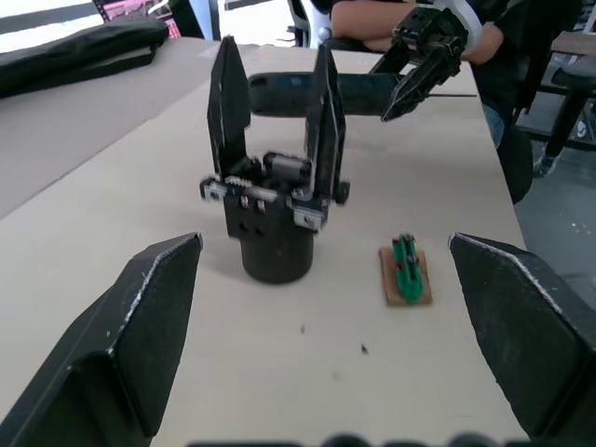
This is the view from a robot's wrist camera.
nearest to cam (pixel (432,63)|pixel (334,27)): Pixel (432,63).
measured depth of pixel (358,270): 24.6 cm.
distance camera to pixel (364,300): 22.6 cm.
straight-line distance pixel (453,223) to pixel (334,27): 85.9 cm.
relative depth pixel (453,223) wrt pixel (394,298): 6.3 cm.
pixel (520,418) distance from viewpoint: 7.3 cm.
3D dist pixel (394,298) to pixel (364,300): 1.8 cm.
